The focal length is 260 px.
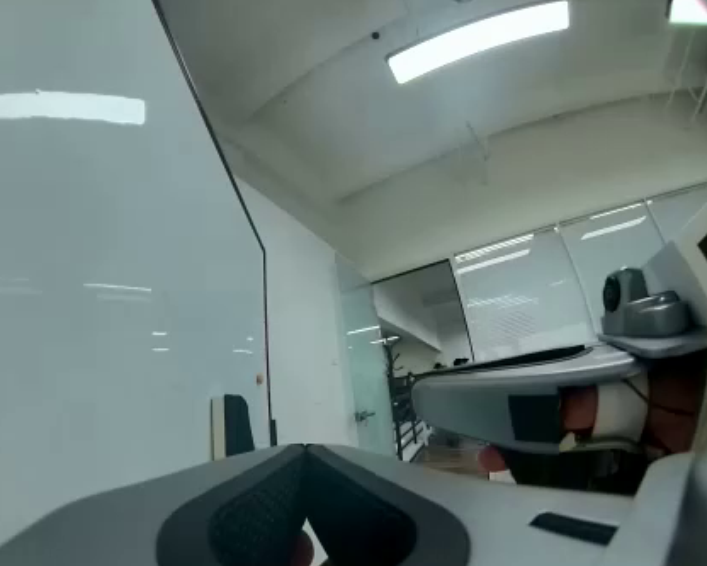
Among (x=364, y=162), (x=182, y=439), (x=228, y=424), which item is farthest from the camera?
(x=364, y=162)

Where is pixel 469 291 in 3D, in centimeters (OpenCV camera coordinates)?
(121.5, 7.0, 261.8)

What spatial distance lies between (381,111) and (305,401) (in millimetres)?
2523

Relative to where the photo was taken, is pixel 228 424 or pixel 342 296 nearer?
pixel 228 424

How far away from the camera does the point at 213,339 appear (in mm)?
379

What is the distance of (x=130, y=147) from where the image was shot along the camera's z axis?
0.670 feet

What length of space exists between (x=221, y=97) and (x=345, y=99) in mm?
1039

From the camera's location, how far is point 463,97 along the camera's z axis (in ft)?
6.973

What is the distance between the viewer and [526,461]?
3.71 inches

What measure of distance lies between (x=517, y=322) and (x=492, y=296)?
360 millimetres

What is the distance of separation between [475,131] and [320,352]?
2700 millimetres

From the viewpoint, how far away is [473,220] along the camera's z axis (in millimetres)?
2702

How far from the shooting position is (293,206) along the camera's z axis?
239.7 centimetres

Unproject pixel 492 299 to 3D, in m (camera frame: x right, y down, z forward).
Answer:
(1.422, 0.147, 2.525)

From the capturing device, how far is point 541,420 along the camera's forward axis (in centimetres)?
7.4

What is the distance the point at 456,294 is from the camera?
2.929 meters

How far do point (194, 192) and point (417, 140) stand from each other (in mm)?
2756

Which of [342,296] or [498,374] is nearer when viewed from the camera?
[498,374]

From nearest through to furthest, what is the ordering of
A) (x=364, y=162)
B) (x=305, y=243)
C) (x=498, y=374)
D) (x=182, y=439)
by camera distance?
1. (x=498, y=374)
2. (x=182, y=439)
3. (x=305, y=243)
4. (x=364, y=162)

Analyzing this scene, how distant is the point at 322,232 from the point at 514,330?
2.232 metres

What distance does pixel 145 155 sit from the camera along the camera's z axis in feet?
0.764

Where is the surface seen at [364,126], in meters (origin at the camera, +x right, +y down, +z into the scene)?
(0.141, -1.521, 2.356)

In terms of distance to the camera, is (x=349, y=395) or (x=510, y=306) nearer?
(x=349, y=395)
